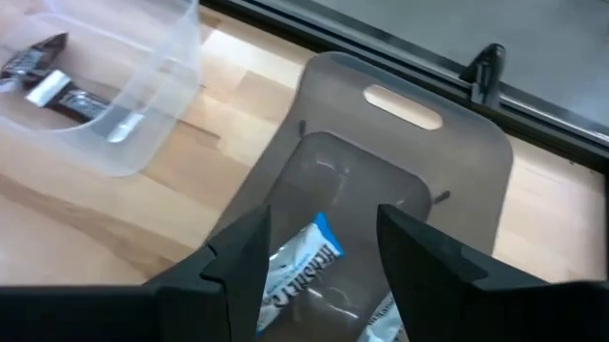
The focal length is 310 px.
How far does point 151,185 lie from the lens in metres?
0.24

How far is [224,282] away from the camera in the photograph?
0.197ft

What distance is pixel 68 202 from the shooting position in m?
0.22

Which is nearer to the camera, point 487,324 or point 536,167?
point 487,324

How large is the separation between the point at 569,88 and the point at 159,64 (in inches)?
78.03

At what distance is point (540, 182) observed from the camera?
0.28 metres

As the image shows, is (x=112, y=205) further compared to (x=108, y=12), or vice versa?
(x=108, y=12)

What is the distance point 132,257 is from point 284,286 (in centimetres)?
10.7

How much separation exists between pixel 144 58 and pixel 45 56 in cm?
7.2

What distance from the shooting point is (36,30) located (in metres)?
0.28

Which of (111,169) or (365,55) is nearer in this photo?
(111,169)

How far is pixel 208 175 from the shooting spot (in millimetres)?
244

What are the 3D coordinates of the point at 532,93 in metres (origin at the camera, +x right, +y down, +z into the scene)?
(1.100, -0.376, 1.509)

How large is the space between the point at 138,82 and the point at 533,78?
6.182ft

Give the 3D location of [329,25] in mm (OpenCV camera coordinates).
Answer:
(24, -141, 303)

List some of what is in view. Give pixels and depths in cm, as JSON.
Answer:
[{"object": "grey bin", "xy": [405, 161], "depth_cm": 25.6}, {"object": "blue-and-white candy", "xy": [299, 262], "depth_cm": 20.4}]

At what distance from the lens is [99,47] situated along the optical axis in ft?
0.93

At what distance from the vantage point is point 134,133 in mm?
242
